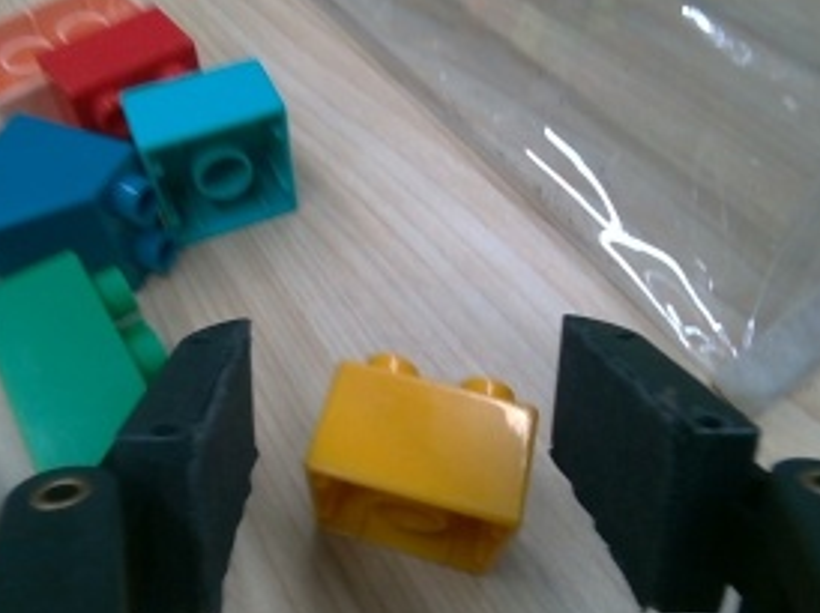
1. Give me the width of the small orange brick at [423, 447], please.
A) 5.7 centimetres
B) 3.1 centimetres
B
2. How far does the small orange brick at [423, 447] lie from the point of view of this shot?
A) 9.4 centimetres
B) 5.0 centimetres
A
